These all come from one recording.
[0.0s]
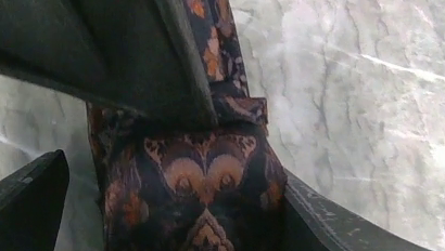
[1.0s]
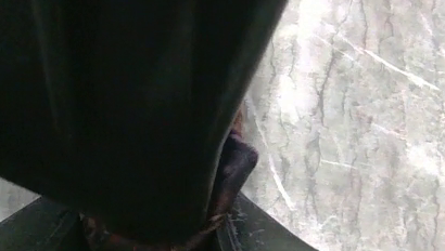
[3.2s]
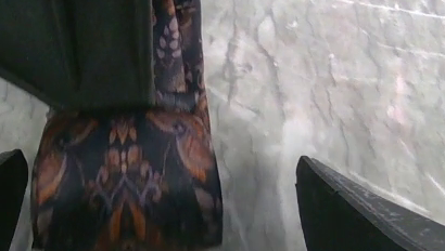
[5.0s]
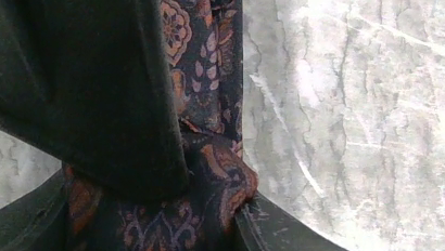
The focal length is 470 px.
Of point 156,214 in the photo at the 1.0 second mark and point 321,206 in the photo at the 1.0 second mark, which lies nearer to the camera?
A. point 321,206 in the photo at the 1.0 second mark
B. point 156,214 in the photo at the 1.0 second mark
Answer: B. point 156,214 in the photo at the 1.0 second mark
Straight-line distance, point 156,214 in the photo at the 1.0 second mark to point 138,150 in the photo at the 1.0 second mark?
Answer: 1.8 centimetres
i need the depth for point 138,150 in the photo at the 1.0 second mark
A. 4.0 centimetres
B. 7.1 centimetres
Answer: B. 7.1 centimetres
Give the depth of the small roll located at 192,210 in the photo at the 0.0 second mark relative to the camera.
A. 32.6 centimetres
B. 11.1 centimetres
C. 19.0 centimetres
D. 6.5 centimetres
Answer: B. 11.1 centimetres
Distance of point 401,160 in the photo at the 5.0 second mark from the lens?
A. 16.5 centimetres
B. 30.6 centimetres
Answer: A. 16.5 centimetres
